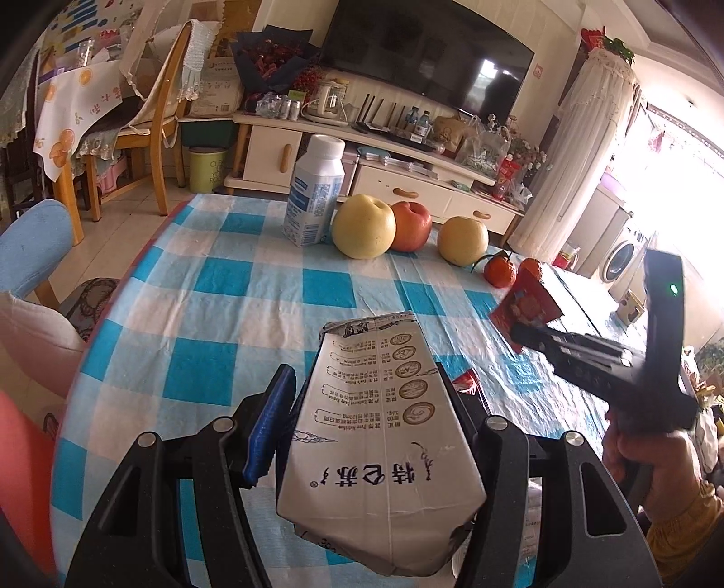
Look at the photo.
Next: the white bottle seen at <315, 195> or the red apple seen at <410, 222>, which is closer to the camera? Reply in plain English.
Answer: In this photo, of the white bottle seen at <315, 195> and the red apple seen at <410, 222>, the one closer to the camera is the white bottle.
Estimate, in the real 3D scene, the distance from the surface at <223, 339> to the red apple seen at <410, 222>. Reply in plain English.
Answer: The distance of the surface at <223, 339> from the red apple seen at <410, 222> is about 27.6 centimetres.
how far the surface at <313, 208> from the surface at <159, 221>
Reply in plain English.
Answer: The segment joining the surface at <313, 208> and the surface at <159, 221> has a length of 114.6 centimetres.
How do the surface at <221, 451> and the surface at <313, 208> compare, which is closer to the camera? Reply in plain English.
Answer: Measured from the camera, the closer of the surface at <221, 451> and the surface at <313, 208> is the surface at <221, 451>.
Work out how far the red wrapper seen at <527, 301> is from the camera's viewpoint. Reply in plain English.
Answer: In camera coordinates, the red wrapper seen at <527, 301> has a depth of 20.3 centimetres.
